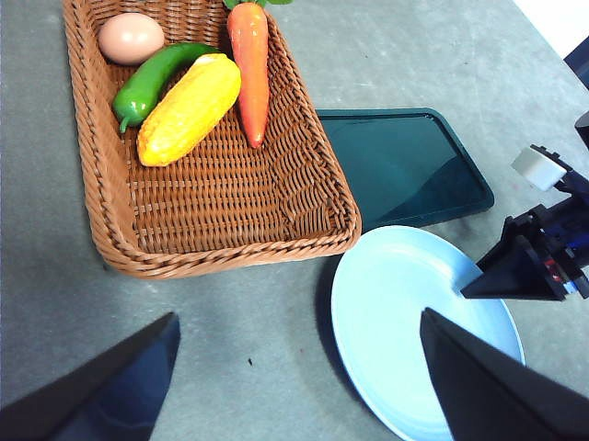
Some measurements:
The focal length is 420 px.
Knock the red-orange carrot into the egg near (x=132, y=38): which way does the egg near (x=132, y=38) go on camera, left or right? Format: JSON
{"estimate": "left"}

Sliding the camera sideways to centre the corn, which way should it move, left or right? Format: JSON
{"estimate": "left"}

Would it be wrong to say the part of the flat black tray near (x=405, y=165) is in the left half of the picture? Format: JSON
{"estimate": "yes"}

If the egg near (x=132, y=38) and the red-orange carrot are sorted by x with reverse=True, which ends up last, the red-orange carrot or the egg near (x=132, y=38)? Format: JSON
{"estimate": "the egg"}

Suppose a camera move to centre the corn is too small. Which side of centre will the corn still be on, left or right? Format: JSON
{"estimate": "left"}

